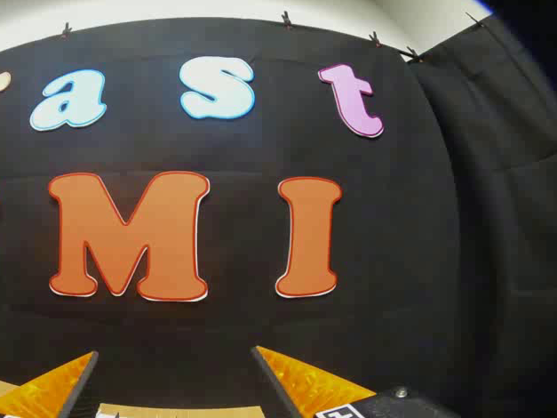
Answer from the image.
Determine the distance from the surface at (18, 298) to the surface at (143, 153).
20.2 inches

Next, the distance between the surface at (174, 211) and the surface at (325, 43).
30.5 inches

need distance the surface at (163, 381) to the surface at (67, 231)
18.7 inches

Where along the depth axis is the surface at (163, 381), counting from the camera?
20.9 inches

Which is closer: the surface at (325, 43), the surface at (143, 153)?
the surface at (143, 153)

